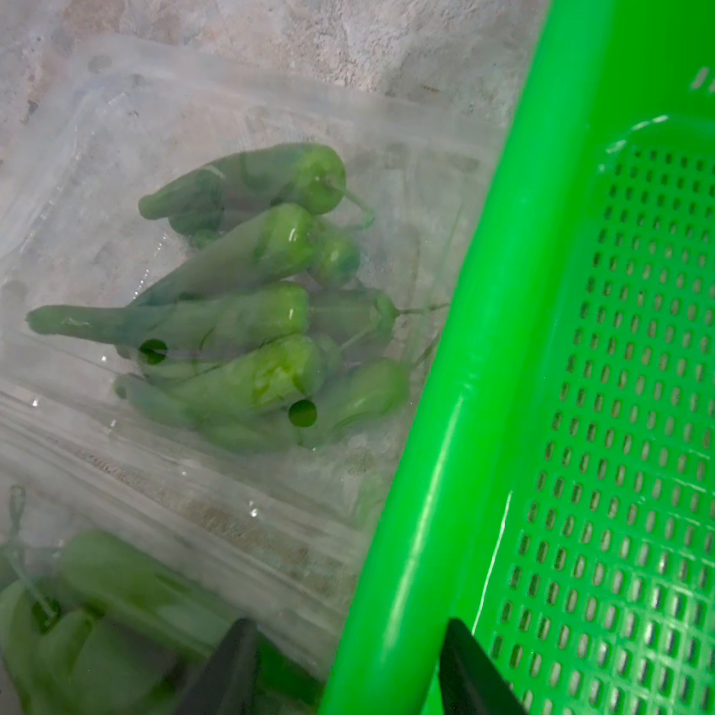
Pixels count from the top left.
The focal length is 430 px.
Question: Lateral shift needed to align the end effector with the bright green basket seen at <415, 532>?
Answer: right 1.2 cm

